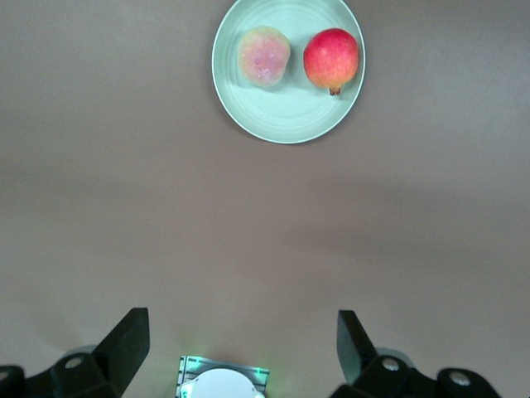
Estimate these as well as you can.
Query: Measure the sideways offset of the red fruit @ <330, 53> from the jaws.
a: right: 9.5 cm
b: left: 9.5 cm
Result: a
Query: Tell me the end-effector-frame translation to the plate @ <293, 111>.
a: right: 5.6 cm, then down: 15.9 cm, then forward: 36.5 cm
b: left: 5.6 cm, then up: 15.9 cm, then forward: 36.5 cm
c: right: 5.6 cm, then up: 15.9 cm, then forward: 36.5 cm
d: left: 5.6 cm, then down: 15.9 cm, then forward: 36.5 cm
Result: c
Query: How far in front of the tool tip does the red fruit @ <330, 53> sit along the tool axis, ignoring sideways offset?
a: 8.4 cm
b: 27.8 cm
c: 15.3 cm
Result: b
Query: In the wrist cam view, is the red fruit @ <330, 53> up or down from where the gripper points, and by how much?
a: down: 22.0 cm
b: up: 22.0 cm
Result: b
